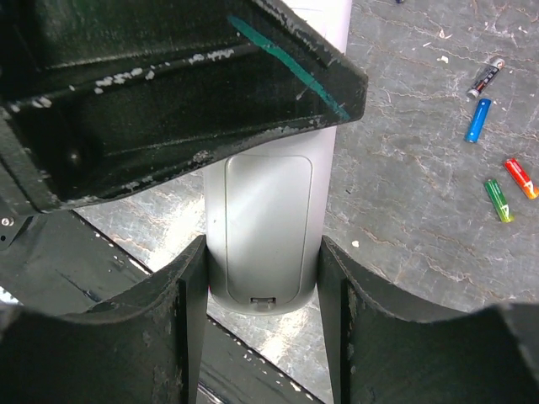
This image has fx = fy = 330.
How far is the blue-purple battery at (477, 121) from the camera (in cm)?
31.6
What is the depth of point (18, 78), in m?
0.061
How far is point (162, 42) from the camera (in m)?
0.068
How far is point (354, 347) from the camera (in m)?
0.080
